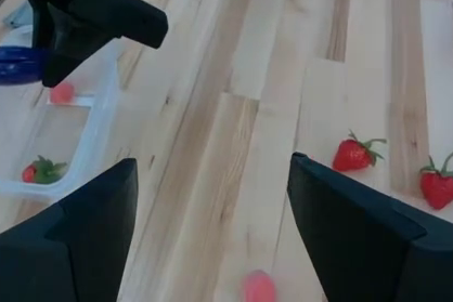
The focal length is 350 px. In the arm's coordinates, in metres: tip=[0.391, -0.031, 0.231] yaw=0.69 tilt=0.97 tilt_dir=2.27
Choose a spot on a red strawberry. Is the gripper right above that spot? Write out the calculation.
Red strawberry: pixel (442, 183)
Where the gripper would land: (194, 293)
Gap right in the picture ≈ 0.225 m
Gap up in the picture ≈ 0.080 m
Picture right, in the arm's axes = (cos(yaw), sin(yaw)) = (cos(0.69), sin(0.69)) = (0.771, 0.637)
Picture up, in the arm's axes = (-sin(yaw), cos(yaw)) = (-0.637, 0.771)
Move = gap right × picture right + gap up × picture up = 0.225 × (0.771, 0.637) + 0.080 × (-0.637, 0.771) = (0.123, 0.205) m
Target = tip + move = (0.391, -0.031) + (0.123, 0.205) = (0.514, 0.174) m
Distance to move = √(0.123² + 0.205²) = 0.239 m
Lined up (within 0.02 m)? 0.239 ≥ 0.02, so no
